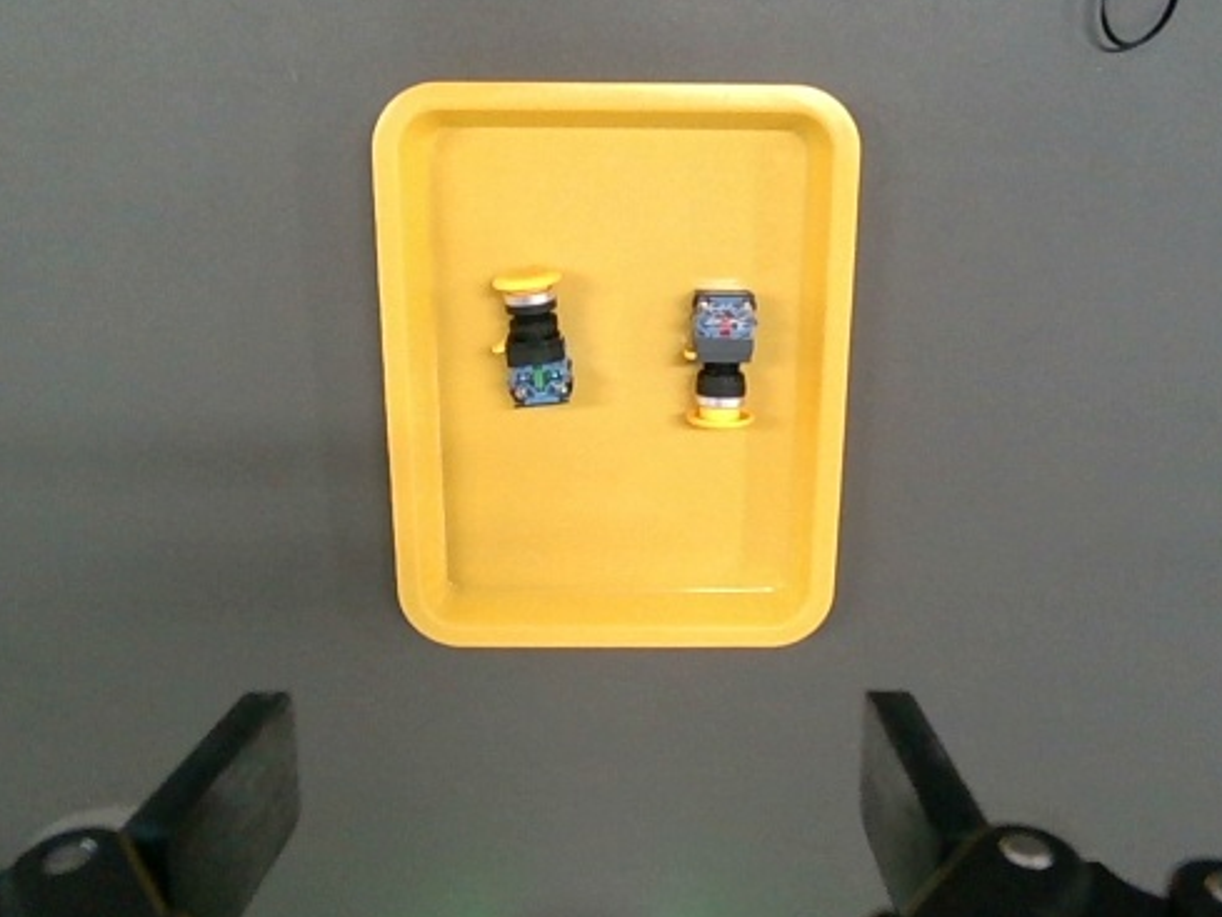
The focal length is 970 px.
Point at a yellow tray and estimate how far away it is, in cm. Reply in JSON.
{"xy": [586, 520], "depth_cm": 60.2}
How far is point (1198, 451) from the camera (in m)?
0.592
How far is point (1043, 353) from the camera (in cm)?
57.7
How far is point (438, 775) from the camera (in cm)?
64.9
